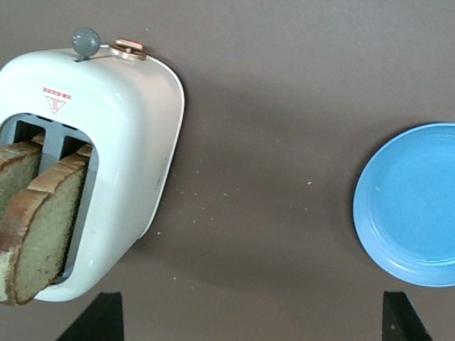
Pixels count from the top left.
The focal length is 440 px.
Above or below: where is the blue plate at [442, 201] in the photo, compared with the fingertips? In the photo, the blue plate at [442, 201] is above the fingertips.
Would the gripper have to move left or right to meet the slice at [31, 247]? Left, I think.
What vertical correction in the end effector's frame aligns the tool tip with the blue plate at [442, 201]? Go 5.2 centimetres down.
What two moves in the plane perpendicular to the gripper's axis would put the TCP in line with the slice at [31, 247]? Go 17.6 centimetres to the left and 3.7 centimetres down.
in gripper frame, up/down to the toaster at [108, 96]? Approximately 7.4 centimetres up.
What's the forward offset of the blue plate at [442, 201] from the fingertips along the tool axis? Approximately 36.0 centimetres.
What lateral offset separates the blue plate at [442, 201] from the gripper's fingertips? 20.1 centimetres to the right.
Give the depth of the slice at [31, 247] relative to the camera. Its depth is about 32.5 centimetres.
